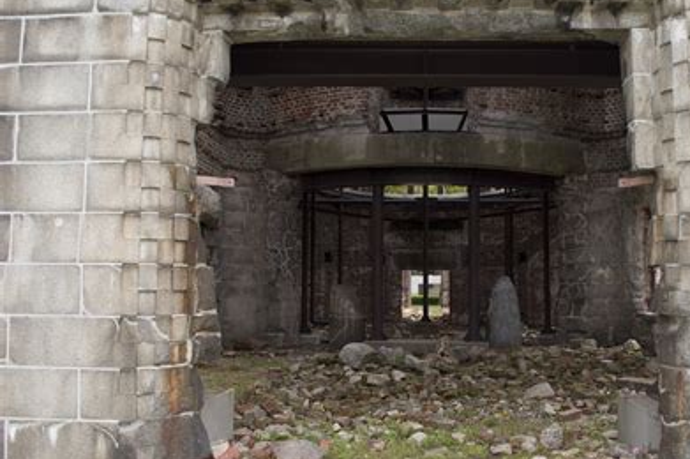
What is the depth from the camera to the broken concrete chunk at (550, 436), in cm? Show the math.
Edges: (553, 423), (553, 449)
True size across the view ≈ 22.4 cm
Size in pixels = 449 - 423 = 26 px
Focal length ≈ 670 px
Distance = focal length · true size / size in pixels = 670 · 22.4 / 26 = 577.2 cm
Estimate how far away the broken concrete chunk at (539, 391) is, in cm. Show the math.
Edges: (523, 394), (554, 391)
True size across the view ≈ 36.5 cm
Size in pixels = √((554 - 523)² + (394 - 391)²) = 31 px
Distance = focal length · true size / size in pixels = 670 · 36.5 / 31 = 788.9 cm
